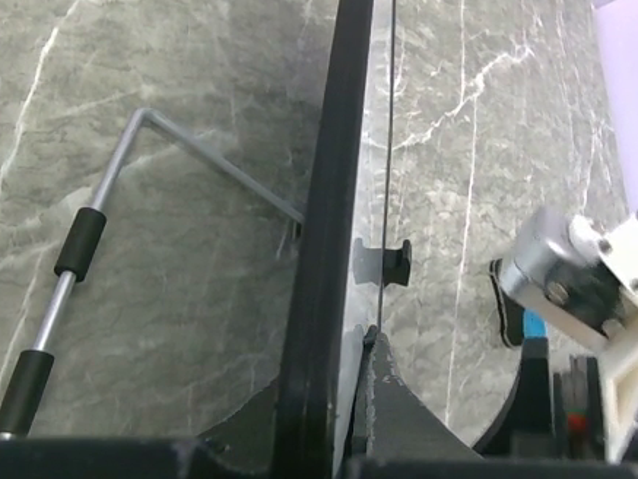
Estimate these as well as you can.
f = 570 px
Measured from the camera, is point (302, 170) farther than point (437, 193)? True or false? false
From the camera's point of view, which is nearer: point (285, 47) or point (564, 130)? point (285, 47)
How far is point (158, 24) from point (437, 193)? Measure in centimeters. approx. 22.0 centimetres
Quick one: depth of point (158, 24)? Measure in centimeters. approx. 28.4 centimetres
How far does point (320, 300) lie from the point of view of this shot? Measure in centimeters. approx. 6.4 centimetres
